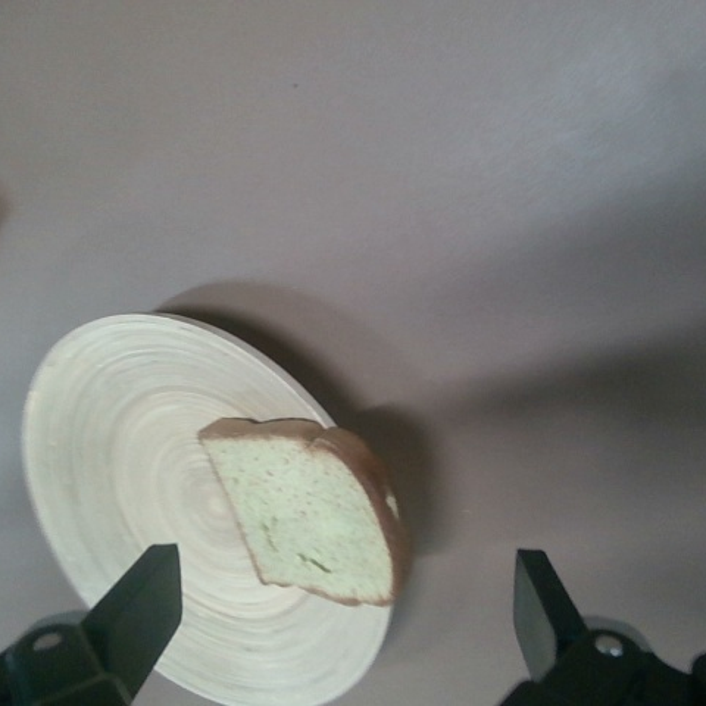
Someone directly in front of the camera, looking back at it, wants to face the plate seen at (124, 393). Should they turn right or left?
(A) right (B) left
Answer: (A)
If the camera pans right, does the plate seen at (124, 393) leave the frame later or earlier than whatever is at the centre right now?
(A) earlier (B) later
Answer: (A)
